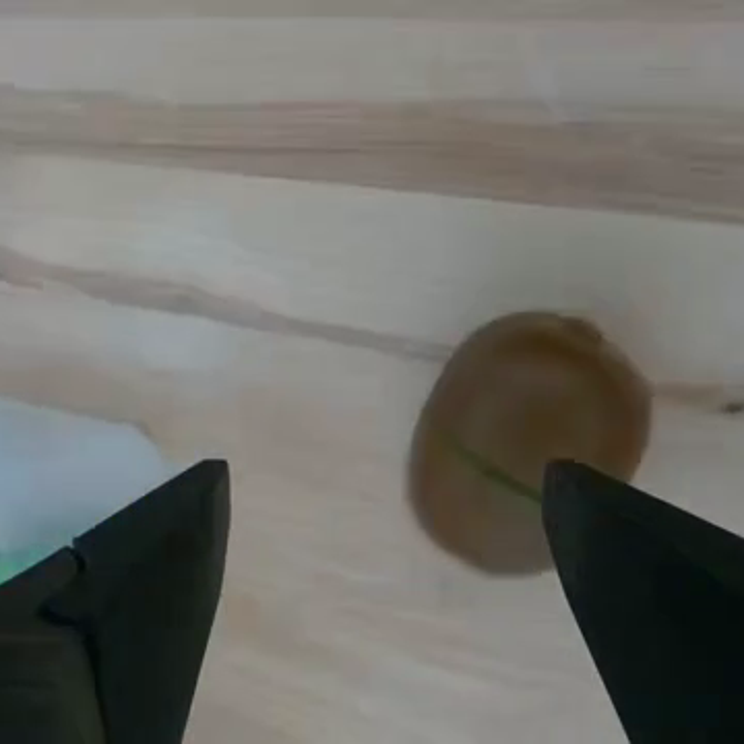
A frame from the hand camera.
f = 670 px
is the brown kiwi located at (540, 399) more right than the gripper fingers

Yes.

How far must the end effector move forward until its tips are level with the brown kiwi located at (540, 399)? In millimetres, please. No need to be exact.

42 mm.

